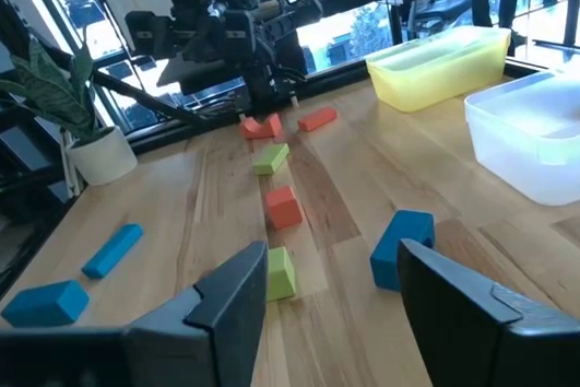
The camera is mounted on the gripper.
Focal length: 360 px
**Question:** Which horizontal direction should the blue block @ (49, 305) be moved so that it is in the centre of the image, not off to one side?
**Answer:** right

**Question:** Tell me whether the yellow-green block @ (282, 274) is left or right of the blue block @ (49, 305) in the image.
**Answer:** right

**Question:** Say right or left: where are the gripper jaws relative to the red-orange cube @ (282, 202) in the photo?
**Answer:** right

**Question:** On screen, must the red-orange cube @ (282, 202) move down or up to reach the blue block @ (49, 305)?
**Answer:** down

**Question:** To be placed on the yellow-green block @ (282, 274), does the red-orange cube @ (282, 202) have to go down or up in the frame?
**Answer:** down

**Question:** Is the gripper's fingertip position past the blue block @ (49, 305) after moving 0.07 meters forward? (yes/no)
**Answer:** no

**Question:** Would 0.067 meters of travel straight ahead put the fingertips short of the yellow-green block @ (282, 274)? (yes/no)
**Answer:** yes

